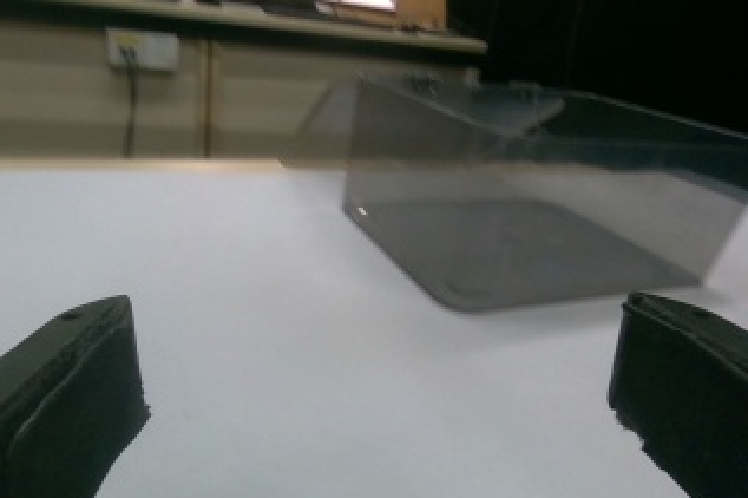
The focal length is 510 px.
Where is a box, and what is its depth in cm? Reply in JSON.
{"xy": [532, 206], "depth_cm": 25.9}
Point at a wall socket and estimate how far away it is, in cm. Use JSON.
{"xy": [135, 48], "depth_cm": 127.9}
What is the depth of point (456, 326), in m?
0.270
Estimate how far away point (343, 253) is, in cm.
32.6
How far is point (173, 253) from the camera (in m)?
0.298
